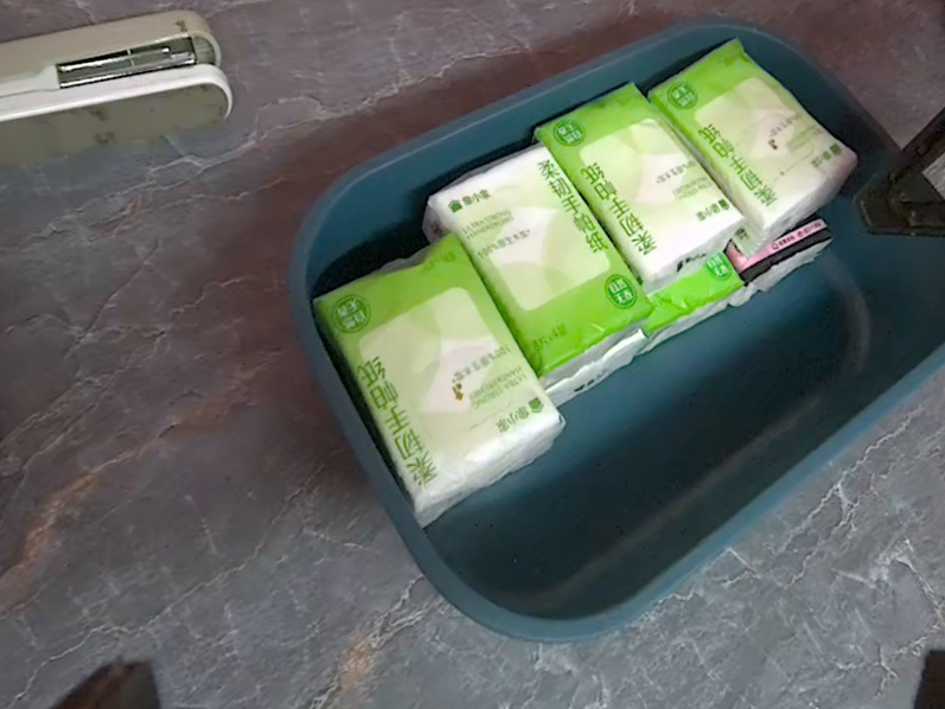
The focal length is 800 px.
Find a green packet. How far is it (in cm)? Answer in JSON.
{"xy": [449, 394], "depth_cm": 25.1}
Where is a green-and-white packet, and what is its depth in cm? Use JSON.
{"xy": [663, 211], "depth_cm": 30.3}
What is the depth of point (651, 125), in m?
0.323
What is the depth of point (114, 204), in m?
0.327
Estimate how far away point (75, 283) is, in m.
0.308
